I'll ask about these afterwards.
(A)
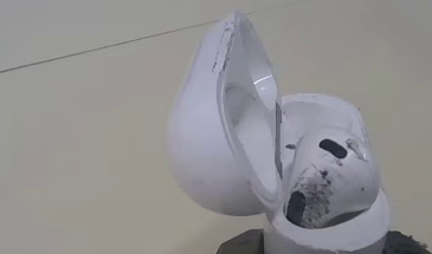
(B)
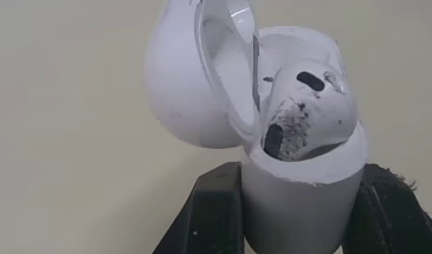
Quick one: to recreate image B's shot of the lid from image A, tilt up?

No

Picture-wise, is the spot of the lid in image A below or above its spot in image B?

Below

